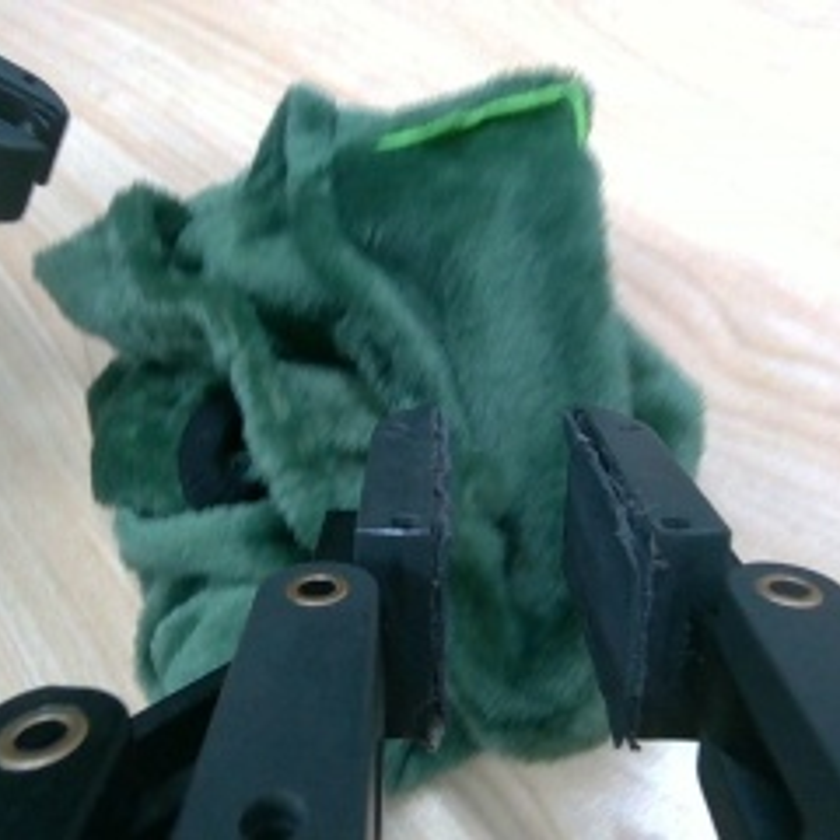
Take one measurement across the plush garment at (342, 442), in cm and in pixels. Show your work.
Physical size: about 12.5 cm
Endpoints: (108, 503), (664, 360)
Apparent size = sqrt((664 - 108)^2 + (503 - 360)^2) = 574 px
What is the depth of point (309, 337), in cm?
14.1
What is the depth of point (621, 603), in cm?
7.9
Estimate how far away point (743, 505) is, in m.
0.18
